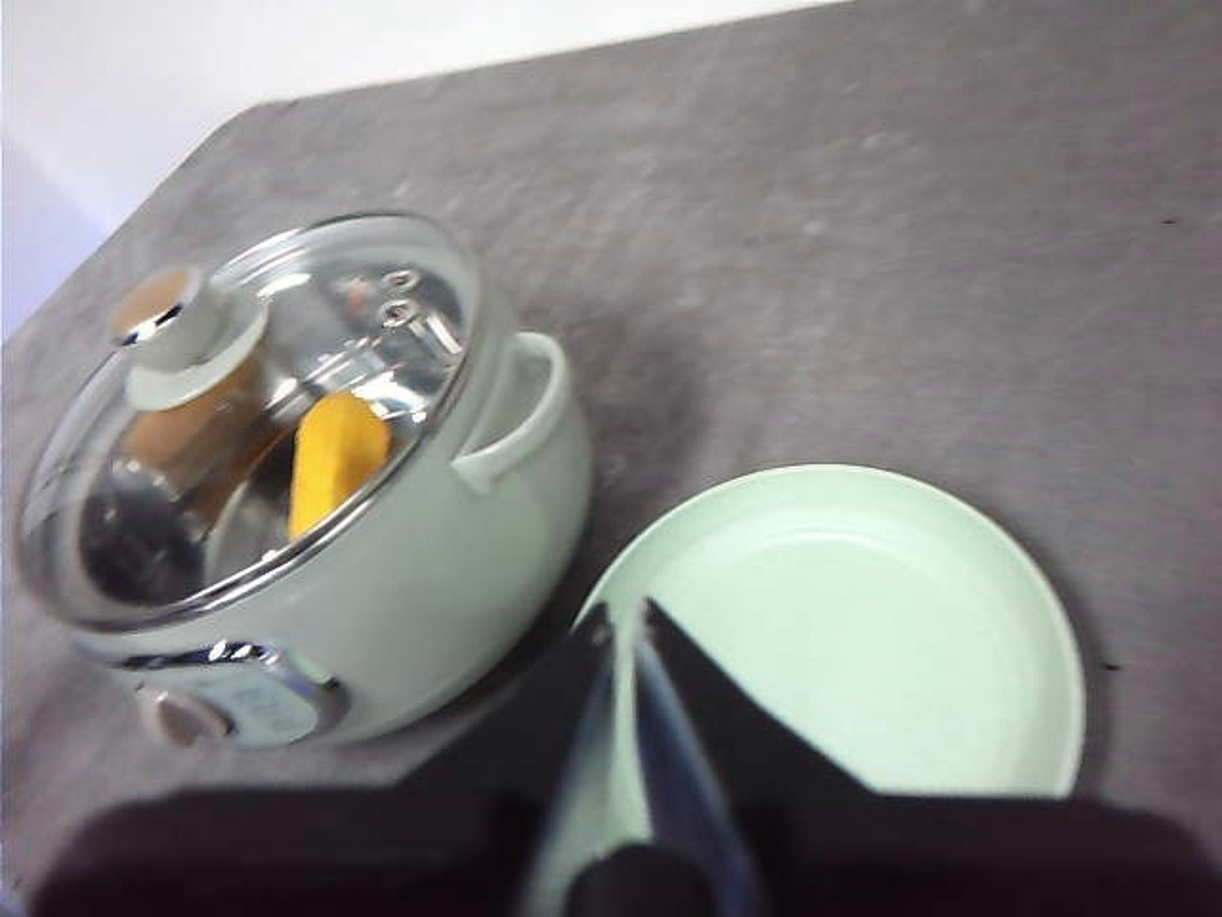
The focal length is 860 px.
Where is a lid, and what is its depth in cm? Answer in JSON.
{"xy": [155, 511], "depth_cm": 42.5}
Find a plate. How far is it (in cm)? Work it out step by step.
Position in the image: (863, 602)
Endpoints: (690, 501), (1081, 748)
Apparent size = √((1081 - 690)² + (748 - 501)²) = 462 px
Actual size ≈ 18.2 cm
Distance = focal length · actual size / apparent size = 860 · 18.2 / 462 = 33.9 cm
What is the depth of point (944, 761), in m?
0.313
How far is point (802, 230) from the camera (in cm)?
52.9
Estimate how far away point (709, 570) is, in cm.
39.4
